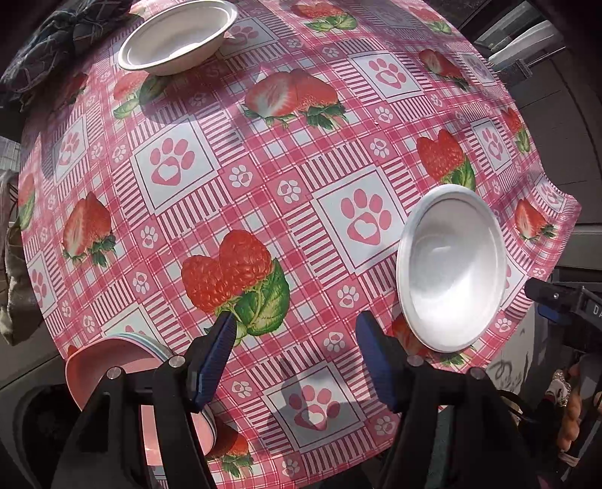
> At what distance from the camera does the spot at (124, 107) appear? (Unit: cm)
Around 16.8 cm.
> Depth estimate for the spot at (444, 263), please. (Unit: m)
Close to 0.203 m.
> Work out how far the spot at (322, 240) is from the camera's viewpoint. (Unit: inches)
Roughly 7.9 in.
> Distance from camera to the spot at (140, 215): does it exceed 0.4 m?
No
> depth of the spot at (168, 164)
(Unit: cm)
The spot at (168, 164) sits about 18.3 cm away.
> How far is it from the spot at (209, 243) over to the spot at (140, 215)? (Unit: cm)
That's roughly 7.9 cm.
